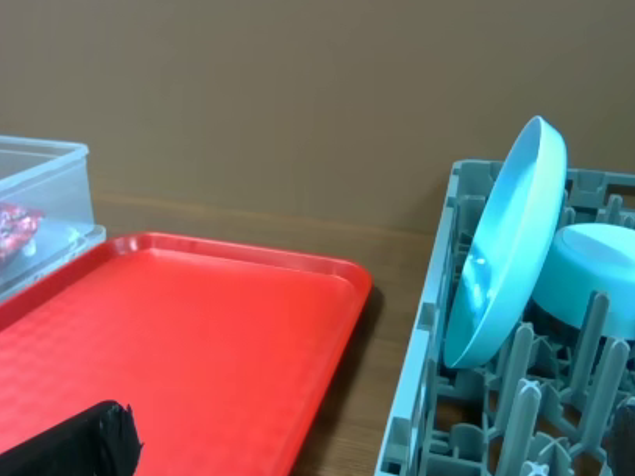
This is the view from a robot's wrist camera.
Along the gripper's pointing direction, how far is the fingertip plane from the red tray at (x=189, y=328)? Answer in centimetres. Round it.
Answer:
29 centimetres
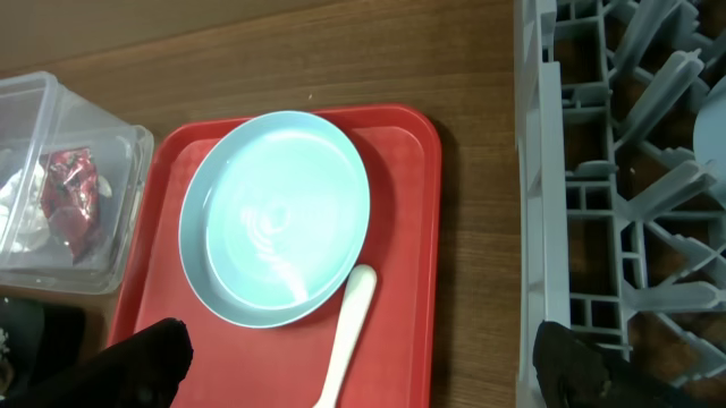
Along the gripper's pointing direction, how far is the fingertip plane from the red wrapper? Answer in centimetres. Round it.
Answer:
28 centimetres
